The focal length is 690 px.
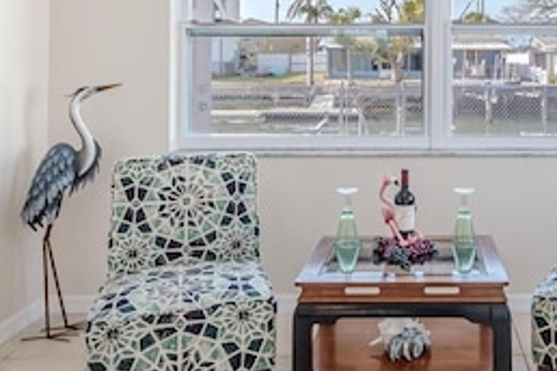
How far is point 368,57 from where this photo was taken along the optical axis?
11.9 ft

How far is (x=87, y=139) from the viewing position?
11.6 ft

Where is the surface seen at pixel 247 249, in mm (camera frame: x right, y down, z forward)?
(-109, 255, 2969)

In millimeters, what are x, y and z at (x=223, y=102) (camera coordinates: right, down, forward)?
(-276, -457, 3853)

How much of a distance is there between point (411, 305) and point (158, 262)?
109 cm

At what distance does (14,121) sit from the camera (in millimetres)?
3632

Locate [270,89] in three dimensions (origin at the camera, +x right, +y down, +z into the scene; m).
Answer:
(-0.03, -0.52, 3.79)

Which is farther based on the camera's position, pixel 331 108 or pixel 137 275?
pixel 331 108

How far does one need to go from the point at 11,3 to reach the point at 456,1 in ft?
7.06

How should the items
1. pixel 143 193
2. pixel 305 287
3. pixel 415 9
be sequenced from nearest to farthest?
pixel 305 287 → pixel 143 193 → pixel 415 9

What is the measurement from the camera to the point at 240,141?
382 centimetres

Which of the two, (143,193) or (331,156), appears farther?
(331,156)

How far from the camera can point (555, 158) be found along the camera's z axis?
132 inches

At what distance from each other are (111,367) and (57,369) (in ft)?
3.14

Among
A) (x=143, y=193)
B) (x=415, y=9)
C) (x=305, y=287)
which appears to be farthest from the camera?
(x=415, y=9)

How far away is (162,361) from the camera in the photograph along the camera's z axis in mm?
2424

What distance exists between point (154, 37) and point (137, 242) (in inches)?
50.0

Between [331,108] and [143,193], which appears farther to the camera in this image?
[331,108]

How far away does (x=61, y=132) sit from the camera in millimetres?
3887

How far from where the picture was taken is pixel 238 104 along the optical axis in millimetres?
3833

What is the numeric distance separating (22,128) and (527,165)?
2511 mm

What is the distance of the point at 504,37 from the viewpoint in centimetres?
346

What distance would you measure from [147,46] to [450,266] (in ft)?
6.70
